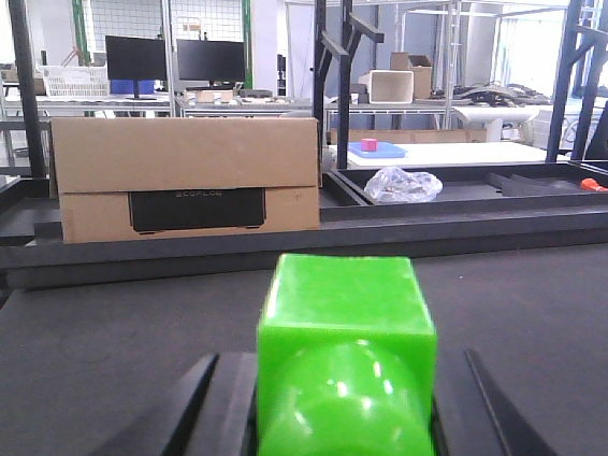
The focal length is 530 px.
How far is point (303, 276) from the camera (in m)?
0.11
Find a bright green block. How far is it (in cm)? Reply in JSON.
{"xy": [347, 338], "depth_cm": 9.1}
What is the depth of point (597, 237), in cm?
120.6
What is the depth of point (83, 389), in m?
0.66
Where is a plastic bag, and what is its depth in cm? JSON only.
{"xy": [392, 185], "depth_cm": 181.4}
